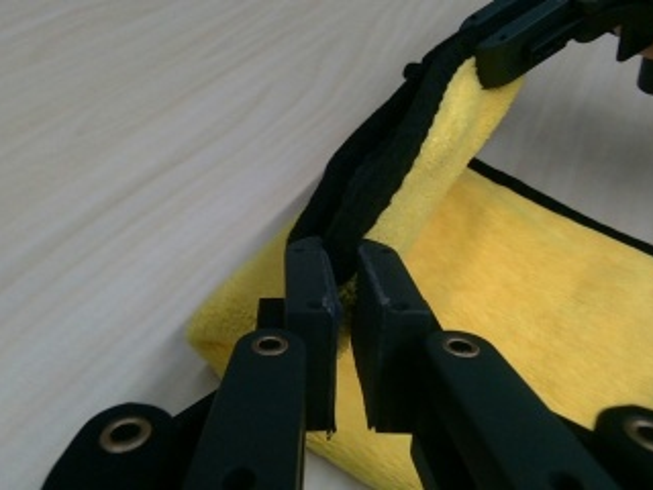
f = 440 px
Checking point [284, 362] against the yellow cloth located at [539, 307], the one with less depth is point [284, 362].
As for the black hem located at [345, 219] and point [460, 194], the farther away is point [460, 194].
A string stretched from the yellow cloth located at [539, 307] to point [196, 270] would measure 15.9 centimeters.
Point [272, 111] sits 26.7 centimeters from the camera.
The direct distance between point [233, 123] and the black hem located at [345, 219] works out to 17.1 centimeters.
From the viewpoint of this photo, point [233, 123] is 25.4 centimeters away.
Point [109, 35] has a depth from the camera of 28.0 centimeters.
